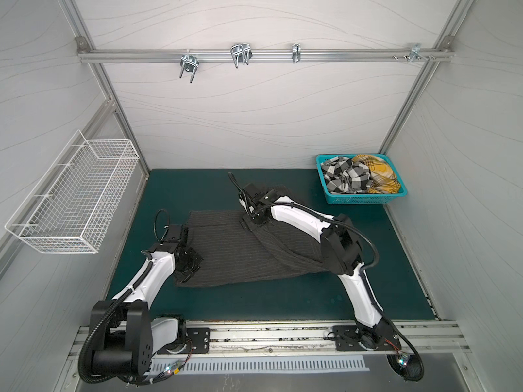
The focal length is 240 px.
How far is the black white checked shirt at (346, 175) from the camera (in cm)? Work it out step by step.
Physical size ≈ 16.4 cm
Opposite edges: (346, 157), (346, 193)
Size in the image = 193 - 157 = 36 px
Depth = focal length × physical size / size in the image = 240 × 16.4 / 36 = 109.3 cm
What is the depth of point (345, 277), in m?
0.59
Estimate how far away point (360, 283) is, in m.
0.61
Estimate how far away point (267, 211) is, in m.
0.71
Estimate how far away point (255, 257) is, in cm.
94.1
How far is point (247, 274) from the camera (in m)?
0.89
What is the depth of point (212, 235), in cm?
99.5
